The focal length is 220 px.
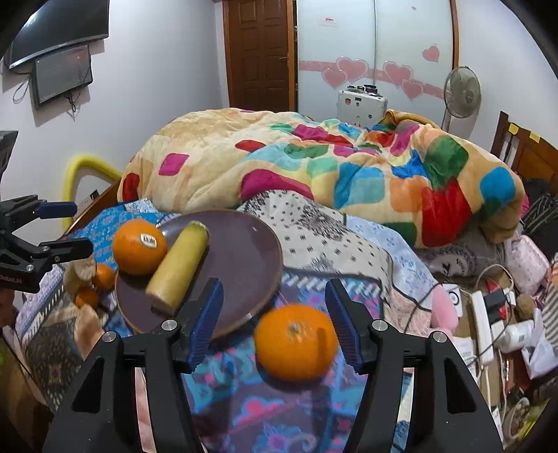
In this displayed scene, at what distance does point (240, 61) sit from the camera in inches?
78.08

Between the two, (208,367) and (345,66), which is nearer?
(208,367)

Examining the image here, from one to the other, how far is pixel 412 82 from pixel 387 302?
2.013m

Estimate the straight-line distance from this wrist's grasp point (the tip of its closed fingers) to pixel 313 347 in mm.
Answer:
48

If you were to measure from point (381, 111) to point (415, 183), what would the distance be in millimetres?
1184

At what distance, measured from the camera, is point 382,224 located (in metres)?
0.404

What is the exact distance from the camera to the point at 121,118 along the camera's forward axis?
42.15 inches

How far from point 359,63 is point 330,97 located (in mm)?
436

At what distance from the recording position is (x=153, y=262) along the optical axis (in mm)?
202

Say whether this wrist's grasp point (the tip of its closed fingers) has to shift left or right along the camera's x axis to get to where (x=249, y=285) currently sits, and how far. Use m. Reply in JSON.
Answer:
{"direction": "left", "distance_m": 0.024}

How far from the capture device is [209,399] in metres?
0.128

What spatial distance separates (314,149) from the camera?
1.937 feet

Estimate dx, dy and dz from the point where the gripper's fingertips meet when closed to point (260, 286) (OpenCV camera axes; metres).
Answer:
(-0.013, 0.015, 0.068)

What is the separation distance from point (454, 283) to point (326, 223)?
0.420 metres

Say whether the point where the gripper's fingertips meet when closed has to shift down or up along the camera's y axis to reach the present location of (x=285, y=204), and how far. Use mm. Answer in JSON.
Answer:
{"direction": "up", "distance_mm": 86}

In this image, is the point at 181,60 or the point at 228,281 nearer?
the point at 228,281

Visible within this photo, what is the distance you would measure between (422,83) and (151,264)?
85.54 inches

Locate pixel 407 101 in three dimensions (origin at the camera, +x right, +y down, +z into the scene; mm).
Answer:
(1170, -1129, 1353)

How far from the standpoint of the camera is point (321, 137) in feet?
2.588

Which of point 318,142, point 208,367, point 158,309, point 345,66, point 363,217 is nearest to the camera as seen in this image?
point 208,367

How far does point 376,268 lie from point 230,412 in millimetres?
208

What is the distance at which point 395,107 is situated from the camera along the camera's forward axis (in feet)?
4.703

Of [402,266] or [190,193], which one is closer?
[402,266]

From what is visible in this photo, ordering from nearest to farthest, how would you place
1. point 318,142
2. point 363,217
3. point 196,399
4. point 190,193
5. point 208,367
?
point 196,399 → point 208,367 → point 363,217 → point 190,193 → point 318,142

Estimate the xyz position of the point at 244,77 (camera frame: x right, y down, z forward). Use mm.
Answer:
(-341, -1869, 2124)

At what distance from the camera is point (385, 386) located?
0.044 meters

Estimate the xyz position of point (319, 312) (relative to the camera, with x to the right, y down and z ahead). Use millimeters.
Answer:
(35, 61, 152)
